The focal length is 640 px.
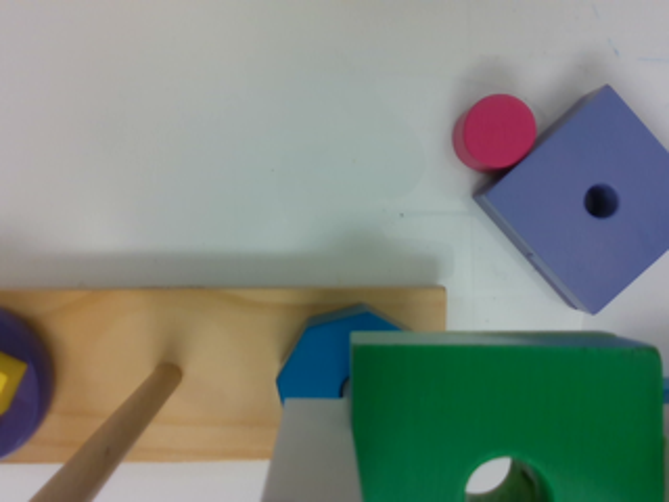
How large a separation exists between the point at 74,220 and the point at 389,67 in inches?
6.98

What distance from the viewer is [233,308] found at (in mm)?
314

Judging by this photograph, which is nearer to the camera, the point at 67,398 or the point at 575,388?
the point at 575,388

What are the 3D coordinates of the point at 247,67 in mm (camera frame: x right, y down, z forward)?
(-44, -92, 324)

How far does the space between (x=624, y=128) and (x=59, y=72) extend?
0.903 ft

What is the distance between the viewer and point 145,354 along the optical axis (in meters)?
0.314

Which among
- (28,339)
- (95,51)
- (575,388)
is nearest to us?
(575,388)

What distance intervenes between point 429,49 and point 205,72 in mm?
113

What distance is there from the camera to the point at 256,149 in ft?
1.071

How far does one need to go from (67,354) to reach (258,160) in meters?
0.133

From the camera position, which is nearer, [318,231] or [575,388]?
[575,388]

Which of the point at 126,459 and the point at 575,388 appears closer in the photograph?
the point at 575,388

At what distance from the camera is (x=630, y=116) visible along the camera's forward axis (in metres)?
0.304

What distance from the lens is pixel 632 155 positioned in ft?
0.999

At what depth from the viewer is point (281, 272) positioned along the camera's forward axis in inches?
12.99

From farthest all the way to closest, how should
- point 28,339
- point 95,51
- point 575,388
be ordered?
point 95,51, point 28,339, point 575,388

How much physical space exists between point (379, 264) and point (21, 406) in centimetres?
18.2

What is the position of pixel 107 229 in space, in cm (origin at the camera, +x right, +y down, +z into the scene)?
(-11.6, -1.0, 32.7)

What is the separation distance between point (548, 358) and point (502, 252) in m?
0.230

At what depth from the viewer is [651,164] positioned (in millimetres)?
305

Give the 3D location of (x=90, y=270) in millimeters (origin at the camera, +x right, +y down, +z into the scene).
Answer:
(-124, 11, 328)

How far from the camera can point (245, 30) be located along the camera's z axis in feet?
1.061

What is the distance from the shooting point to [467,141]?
305 mm
